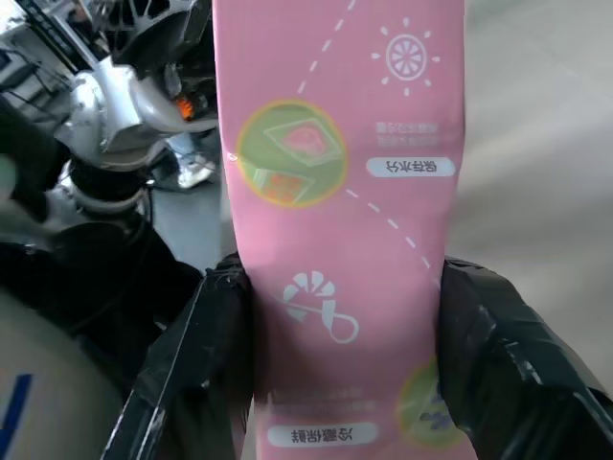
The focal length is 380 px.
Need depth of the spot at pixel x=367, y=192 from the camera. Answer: Close to 7.4 cm.
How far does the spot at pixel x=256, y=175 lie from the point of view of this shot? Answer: Looks like 7.2 cm.
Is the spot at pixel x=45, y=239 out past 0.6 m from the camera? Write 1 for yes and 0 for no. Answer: 0
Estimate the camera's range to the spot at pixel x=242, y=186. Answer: Somewhere near 7.3 cm.
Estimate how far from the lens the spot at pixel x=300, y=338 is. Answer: The camera is 7.5 cm from the spot at pixel x=300, y=338.
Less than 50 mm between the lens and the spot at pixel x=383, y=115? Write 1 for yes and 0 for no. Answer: 0
